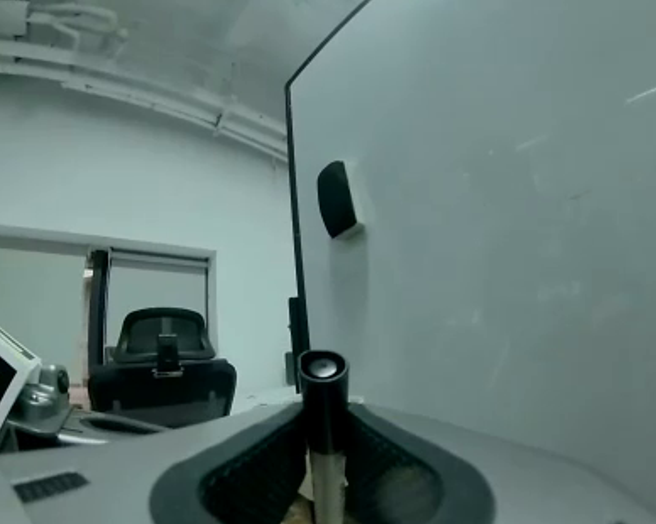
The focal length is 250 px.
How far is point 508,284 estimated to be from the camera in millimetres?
205

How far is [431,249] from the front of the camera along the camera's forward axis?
26.9cm

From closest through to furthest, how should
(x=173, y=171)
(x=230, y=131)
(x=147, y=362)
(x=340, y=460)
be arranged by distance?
(x=340, y=460)
(x=147, y=362)
(x=173, y=171)
(x=230, y=131)

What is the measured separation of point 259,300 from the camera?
2009mm

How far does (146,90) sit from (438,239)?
2242mm

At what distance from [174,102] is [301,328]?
209.8 centimetres

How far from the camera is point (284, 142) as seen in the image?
229.4 cm

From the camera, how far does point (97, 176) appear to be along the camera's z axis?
54.31 inches

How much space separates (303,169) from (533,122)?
0.387m

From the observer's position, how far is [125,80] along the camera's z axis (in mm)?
1316

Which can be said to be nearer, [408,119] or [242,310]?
[408,119]

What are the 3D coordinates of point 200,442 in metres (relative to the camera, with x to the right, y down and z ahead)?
(-0.039, 0.054, 0.062)

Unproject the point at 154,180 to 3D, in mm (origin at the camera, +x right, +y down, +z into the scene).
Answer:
(-1288, -629, 1661)

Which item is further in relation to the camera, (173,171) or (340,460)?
(173,171)

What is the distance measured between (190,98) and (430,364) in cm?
224.7

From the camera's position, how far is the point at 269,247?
7.238 ft

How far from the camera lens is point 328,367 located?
3.57 inches

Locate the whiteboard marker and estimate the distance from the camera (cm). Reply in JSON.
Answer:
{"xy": [320, 431], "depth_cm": 8.9}
